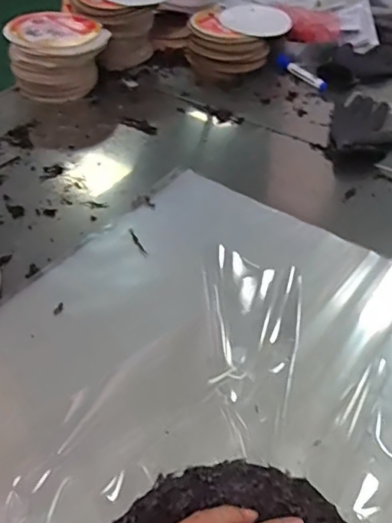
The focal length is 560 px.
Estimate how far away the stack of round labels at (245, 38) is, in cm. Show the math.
Endpoints: (186, 43), (291, 28)
Actual size ≈ 20.3 cm
Size in pixels = √((291 − 186)² + (43 − 28)²) = 106 px
Depth = focal length × actual size / size in pixels = 560 × 20.3 / 106 = 107.2 cm
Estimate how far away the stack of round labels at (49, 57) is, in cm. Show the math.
Endpoints: (2, 33), (110, 33)
Actual size ≈ 18.7 cm
Size in pixels = 110 − 2 = 108 px
Depth = focal length × actual size / size in pixels = 560 × 18.7 / 108 = 97.0 cm
